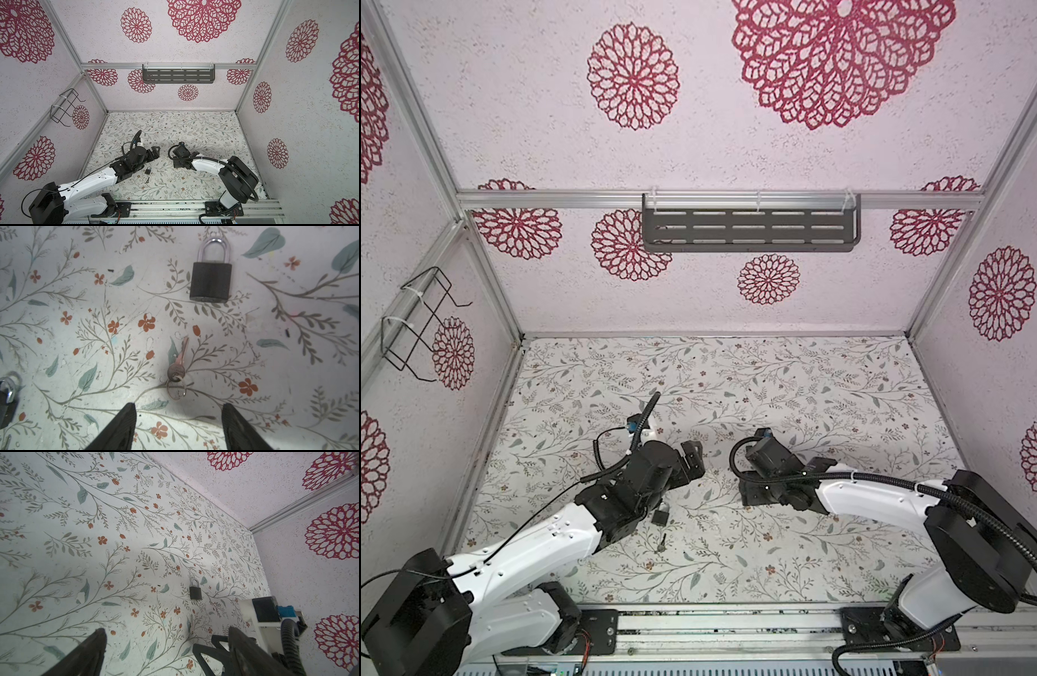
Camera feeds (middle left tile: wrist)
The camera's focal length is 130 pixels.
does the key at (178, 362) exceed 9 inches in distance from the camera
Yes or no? No
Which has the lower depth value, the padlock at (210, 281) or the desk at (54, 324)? padlock
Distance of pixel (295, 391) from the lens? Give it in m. 0.106
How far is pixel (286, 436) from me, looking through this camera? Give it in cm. 10.7
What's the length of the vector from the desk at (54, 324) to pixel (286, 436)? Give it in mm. 246
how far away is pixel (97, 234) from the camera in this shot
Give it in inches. 5.4
